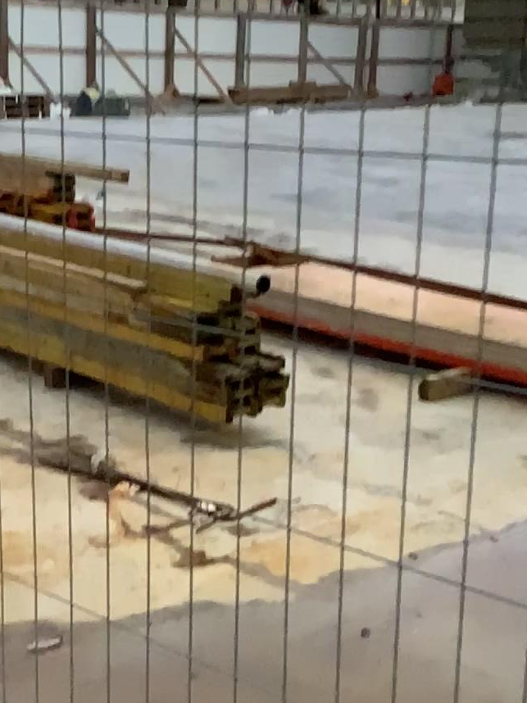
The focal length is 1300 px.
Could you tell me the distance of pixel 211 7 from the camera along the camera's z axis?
1979 millimetres

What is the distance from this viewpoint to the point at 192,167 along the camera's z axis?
205 cm

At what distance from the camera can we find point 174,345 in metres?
2.17

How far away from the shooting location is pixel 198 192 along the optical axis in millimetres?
2046

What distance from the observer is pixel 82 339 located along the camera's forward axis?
2.31 meters

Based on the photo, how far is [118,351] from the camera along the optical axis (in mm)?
2258

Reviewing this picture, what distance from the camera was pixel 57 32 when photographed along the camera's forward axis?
2.21 metres
